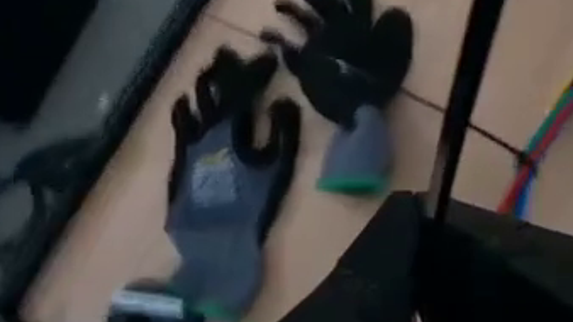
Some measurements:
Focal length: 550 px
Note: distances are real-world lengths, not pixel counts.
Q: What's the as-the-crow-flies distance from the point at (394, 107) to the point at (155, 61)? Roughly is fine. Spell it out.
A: two hundred fifty-three millimetres
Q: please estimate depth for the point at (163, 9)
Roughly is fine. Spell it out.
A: one thousand nine hundred seventy-nine millimetres
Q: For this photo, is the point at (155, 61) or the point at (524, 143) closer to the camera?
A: the point at (524, 143)
